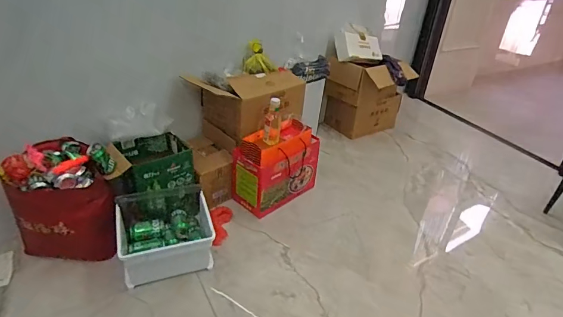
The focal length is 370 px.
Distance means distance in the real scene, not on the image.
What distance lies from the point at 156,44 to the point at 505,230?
1.729 m

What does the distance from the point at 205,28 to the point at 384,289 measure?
132.5 centimetres

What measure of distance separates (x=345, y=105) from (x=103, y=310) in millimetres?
1648

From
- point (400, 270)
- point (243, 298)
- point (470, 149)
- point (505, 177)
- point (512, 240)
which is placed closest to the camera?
point (243, 298)

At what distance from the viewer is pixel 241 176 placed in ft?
5.358

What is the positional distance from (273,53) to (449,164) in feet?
3.967

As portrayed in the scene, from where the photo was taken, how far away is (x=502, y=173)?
82.14 inches

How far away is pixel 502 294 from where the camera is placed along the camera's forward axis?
140.4 cm

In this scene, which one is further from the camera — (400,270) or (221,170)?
(221,170)

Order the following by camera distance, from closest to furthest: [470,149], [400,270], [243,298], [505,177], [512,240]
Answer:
[243,298] < [400,270] < [512,240] < [505,177] < [470,149]

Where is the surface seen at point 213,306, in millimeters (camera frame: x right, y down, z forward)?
(-231, 504, 1281)

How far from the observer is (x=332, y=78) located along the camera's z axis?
7.111ft

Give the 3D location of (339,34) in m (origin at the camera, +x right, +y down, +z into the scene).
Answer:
(0.340, -0.727, 2.161)

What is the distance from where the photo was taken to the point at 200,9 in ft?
5.402

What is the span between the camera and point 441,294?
1.358m

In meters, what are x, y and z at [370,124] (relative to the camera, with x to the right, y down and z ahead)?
(0.583, -0.220, 2.394)

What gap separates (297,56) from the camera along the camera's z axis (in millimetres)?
2071

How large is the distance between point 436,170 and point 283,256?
1144mm

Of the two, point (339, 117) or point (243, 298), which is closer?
point (243, 298)

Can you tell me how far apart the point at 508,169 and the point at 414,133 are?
621mm

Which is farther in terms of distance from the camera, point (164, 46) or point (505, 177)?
point (505, 177)

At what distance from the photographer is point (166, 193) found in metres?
1.485

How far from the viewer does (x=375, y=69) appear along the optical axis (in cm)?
210.7
